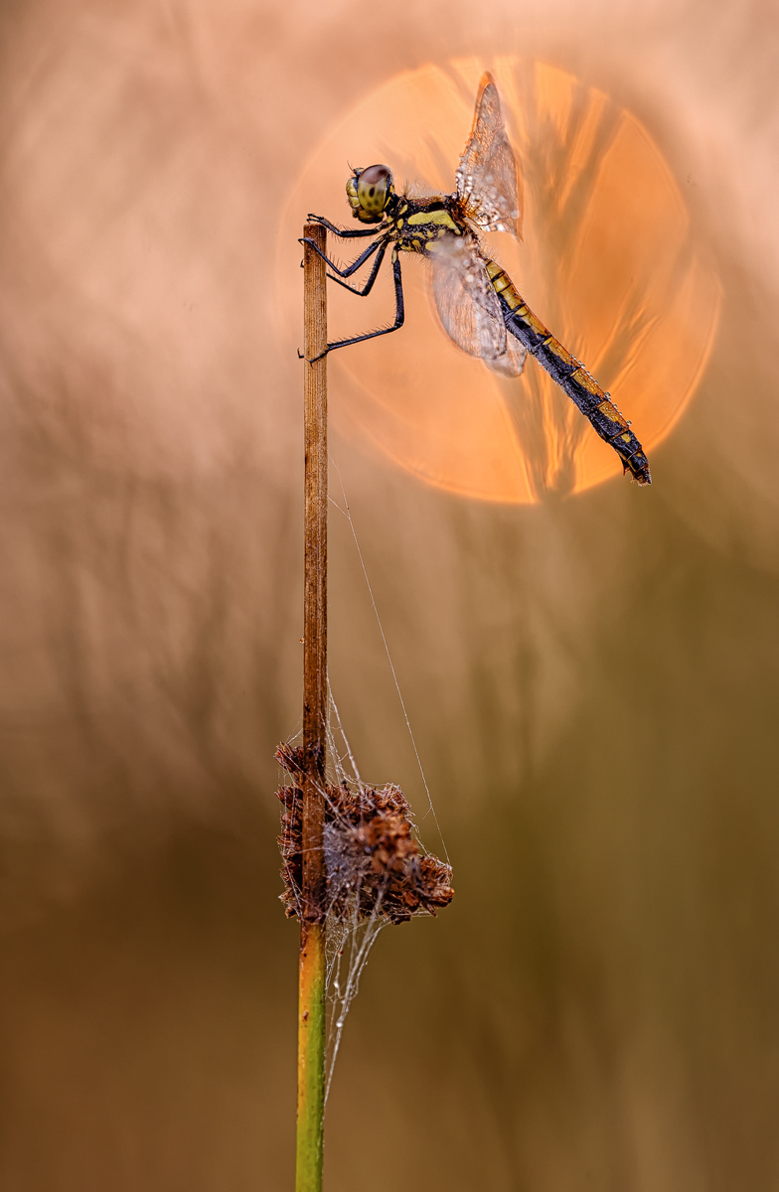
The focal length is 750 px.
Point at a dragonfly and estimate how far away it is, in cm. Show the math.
Position in the image: (470, 270)
Edges: (388, 167), (638, 482)
Span in pixels = √((638 − 388)² + (482 − 167)²) = 402 px
Real span ≈ 3.1 cm
Depth = focal length × real span / span in pixels = 750 × 3.1 / 402 = 5.8 cm
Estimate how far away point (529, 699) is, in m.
0.065
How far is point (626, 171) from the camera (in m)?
0.062
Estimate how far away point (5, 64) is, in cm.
5.5
